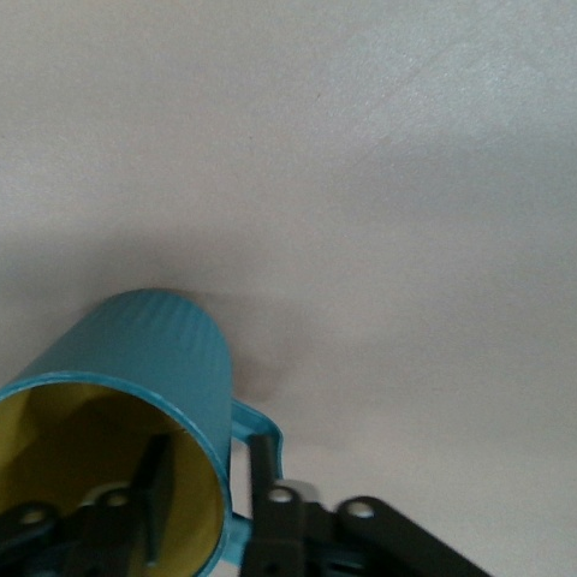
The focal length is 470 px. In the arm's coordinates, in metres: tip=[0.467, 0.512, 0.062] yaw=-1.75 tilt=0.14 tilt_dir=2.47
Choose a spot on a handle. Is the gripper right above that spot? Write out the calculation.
Handle: at (249, 421)
Spot straight below the gripper: (223, 388)
Gap right in the picture: about 0.013 m
Gap up in the picture: about -0.004 m
Picture right, in the arm's axes = (cos(yaw), sin(yaw)) = (cos(-1.75), sin(-1.75)) = (-0.178, -0.984)
Picture up, in the arm's axes = (-sin(yaw), cos(yaw)) = (0.984, -0.178)
Move = gap right * picture right + gap up * picture up = 0.013 * (-0.178, -0.984) + (-0.004) * (0.984, -0.178) = (-0.006, -0.012) m
New position = tip + move = (0.467, 0.512) + (-0.006, -0.012) = (0.461, 0.500) m
Length of the move = sqrt((-0.006)^2 + (-0.012)^2) = 0.013 m
Lined up (within 0.02 m)? 0.013 < 0.02, so yes
